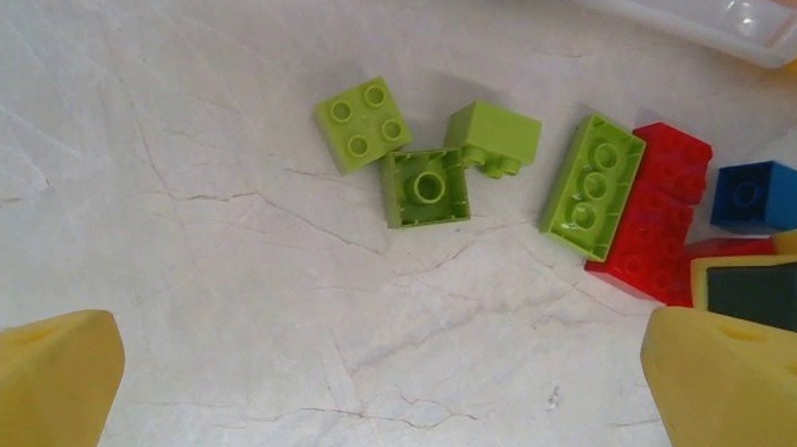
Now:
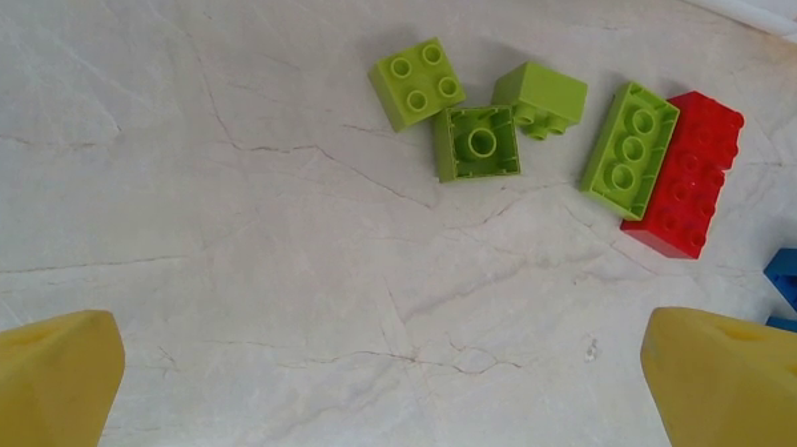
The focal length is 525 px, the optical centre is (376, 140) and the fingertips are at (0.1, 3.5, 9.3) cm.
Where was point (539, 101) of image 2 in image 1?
[488, 143]
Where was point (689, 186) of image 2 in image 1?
[654, 225]
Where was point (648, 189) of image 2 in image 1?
[612, 228]
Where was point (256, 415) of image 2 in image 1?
out of view
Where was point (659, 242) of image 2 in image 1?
[623, 284]
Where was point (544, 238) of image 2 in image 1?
[502, 282]
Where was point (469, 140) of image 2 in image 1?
[416, 185]
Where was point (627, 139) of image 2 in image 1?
[589, 174]
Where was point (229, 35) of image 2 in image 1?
[165, 78]
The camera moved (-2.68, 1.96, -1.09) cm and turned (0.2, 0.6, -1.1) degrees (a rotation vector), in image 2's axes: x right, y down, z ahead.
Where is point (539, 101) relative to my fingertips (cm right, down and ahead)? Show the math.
Same point in image 1: (488, 143)
Lens distortion: small
With the camera's turn undone = (488, 143) rotated by (-0.2, -0.6, 1.1) degrees = (482, 147)
Disparity in x = 482 - 539 = -57 px
Pixels from centre = 482 - 376 = 106 px
Depth = (focal length * move right - pixels from centre * move ahead) / disparity = (525 * (-2.68) - 106 * (-1.09)) / (-57) = (-1407 - (-115.54)) / (-57) = -1291.46 / (-57) = 22.7 cm
Right of the camera = (x - centre x) * depth / focal length = (539 - 376) * 22.7 / 525 = 7.0 cm
Down from the camera = (y - centre y) * depth / focal length = (101 - 140) * 22.7 / 525 = -1.7 cm
From the fingertips = (right, down, depth) - fingertips = (7.0, -1.7, 22.7) - (0.1, 3.5, 9.3) = (6.9, -5.2, 13.4) cm
Between the fingers? no
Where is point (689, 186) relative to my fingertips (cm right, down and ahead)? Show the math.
Same point in image 1: (654, 225)
Lens distortion: small
With the camera's turn undone = (654, 225) rotated by (-0.2, -0.6, 1.1) degrees = (645, 232)
Disparity in y = 232 - 186 = 46 px
Pixels from centre = 232 - 140 = 92 px
Depth = (focal length * move down - pixels from centre * move ahead) / disparity = (525 * 1.96 - 92 * (-1.09)) / 46 = (1029 - (-100.28)) / 46 = 1129.28 / 46 = 24.5 cm
Right of the camera ≈ 14.8 cm
Down from the camera ≈ 2.2 cm
From the fingertips = (right, down, depth) - fingertips = (14.8, 2.2, 24.5) - (0.1, 3.5, 9.3) = (14.7, -1.3, 15.2) cm
Between the fingers? no
